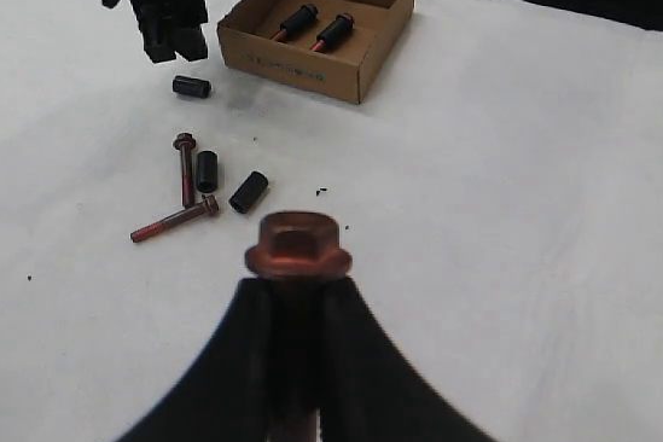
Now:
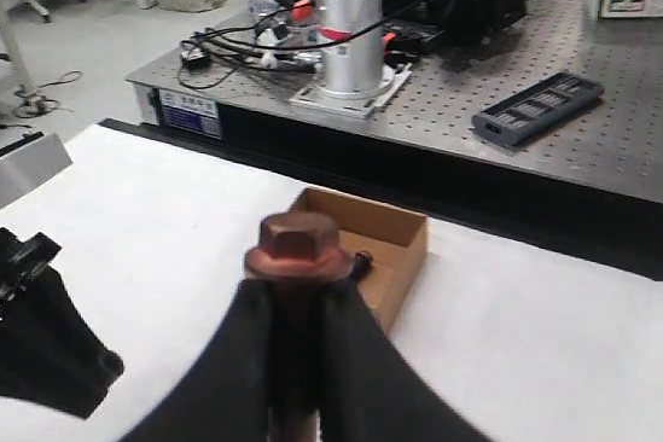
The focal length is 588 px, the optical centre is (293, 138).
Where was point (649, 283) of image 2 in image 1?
[639, 32]
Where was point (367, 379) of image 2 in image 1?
on the gripper
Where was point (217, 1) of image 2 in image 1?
out of view
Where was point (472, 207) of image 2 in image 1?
out of view
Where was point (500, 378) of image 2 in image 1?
[479, 127]
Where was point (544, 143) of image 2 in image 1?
out of view
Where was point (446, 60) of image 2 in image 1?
out of view
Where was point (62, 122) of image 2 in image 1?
out of view
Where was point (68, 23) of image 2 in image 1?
out of view
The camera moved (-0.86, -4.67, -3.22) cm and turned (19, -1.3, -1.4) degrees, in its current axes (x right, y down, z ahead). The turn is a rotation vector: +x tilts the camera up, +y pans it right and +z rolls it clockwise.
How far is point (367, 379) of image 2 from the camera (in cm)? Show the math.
Match in image 1: it moves with the camera, so can't triangulate
Depth ≈ 7.5 cm
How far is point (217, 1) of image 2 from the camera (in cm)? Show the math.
Match in image 1: out of view, so can't triangulate
Depth ≈ 316.4 cm
